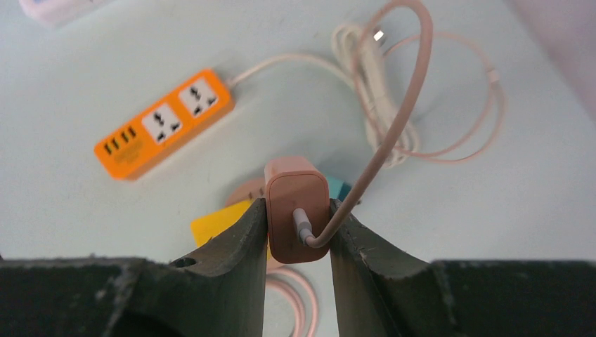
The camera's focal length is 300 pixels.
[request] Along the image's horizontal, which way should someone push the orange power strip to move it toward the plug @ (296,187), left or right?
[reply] right
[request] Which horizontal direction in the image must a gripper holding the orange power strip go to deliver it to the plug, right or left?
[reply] right
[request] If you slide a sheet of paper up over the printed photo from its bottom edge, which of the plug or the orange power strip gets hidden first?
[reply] the plug
